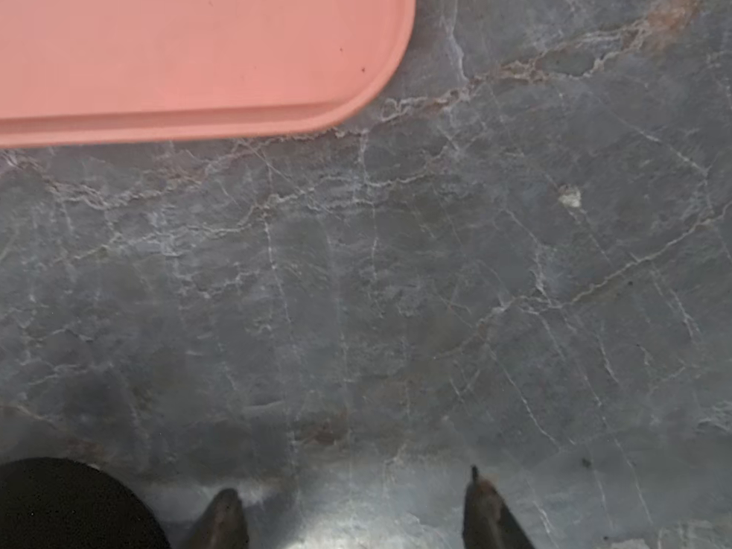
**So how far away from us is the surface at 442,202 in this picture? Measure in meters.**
Somewhere near 0.148 m.

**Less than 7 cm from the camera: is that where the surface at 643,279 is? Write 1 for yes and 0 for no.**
0

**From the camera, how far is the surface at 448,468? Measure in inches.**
About 5.9 in.

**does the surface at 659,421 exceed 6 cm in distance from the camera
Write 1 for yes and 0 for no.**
1

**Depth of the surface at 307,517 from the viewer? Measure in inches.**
About 6.0 in from the camera.

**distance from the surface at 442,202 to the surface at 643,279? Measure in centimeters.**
Roughly 5.9 cm.

